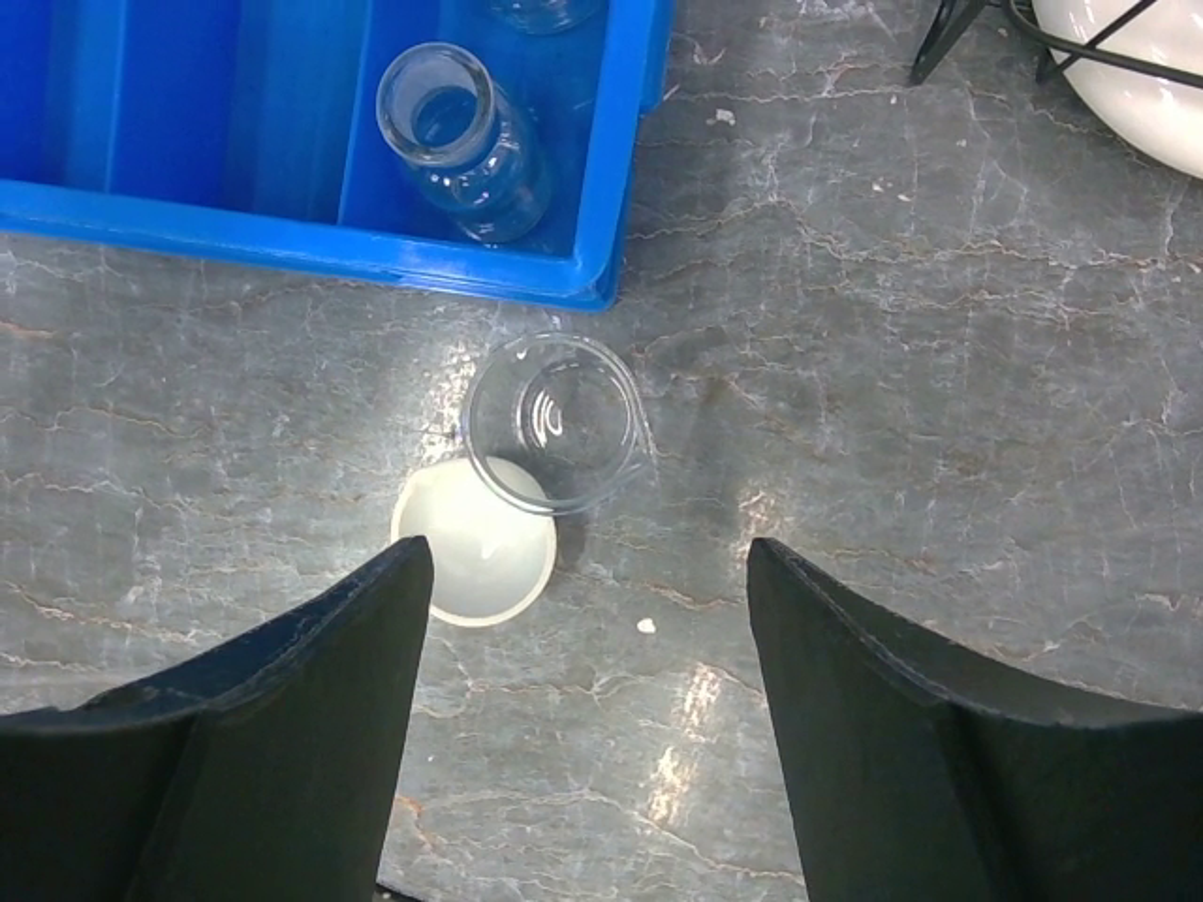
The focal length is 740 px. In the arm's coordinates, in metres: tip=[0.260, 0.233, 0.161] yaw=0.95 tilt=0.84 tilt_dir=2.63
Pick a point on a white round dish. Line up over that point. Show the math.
White round dish: at (495, 549)
Going straight down, the gripper lands at: (635, 493)
Gap right in the image ≈ -0.053 m
Gap up in the image ≈ -0.020 m
Image right, in the arm's axes = (cos(yaw), sin(yaw)) = (cos(0.95), sin(0.95)) = (0.582, 0.813)
Image up, in the arm's axes = (-sin(yaw), cos(yaw)) = (-0.813, 0.582)
Move = gap right * image right + gap up * image up = -0.053 * (0.582, 0.813) + (-0.020) * (-0.813, 0.582) = (-0.015, -0.055) m
Target = tip + move = (0.260, 0.233) + (-0.015, -0.055) = (0.245, 0.178) m
Length of the move = sqrt((-0.015)^2 + (-0.055)^2) = 0.057 m
Lined up before the move (within 0.02 m)? 0.057 >= 0.02, so no
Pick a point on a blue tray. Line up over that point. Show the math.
Blue tray: at (177, 126)
Going straight down, the gripper lands at: (635, 493)
Gap right in the image ≈ -0.167 m
Gap up in the image ≈ 0.140 m
Image right, in the arm's axes = (cos(yaw), sin(yaw)) = (cos(0.95), sin(0.95)) = (0.582, 0.813)
Image up, in the arm's axes = (-sin(yaw), cos(yaw)) = (-0.813, 0.582)
Move = gap right * image right + gap up * image up = -0.167 * (0.582, 0.813) + 0.140 * (-0.813, 0.582) = (-0.211, -0.054) m
Target = tip + move = (0.260, 0.233) + (-0.211, -0.054) = (0.049, 0.179) m
Length of the move = sqrt((-0.211)^2 + (-0.054)^2) = 0.218 m
Lined up before the move (within 0.02 m)? 0.218 >= 0.02, so no
